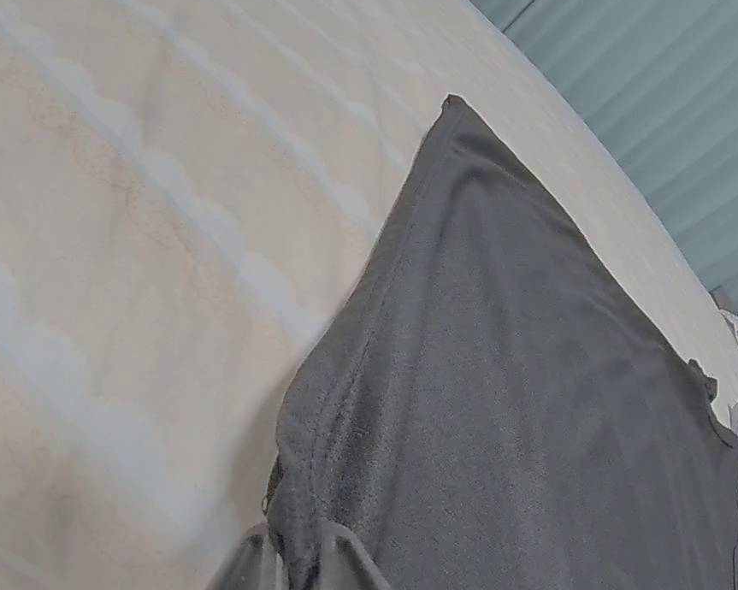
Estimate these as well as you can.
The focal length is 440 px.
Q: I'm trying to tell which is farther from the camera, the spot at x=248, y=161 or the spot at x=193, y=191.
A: the spot at x=248, y=161
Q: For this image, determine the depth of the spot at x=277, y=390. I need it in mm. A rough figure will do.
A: 139 mm
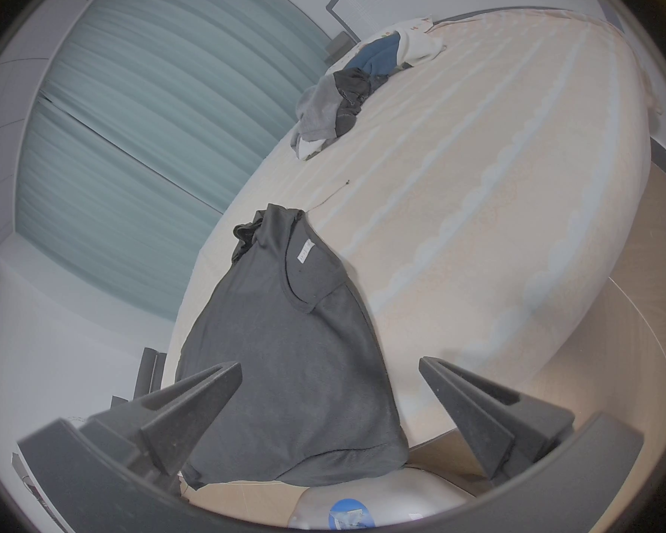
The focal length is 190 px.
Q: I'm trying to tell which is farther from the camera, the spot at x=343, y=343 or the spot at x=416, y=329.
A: the spot at x=343, y=343
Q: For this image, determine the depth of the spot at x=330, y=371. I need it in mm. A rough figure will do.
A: 152 mm
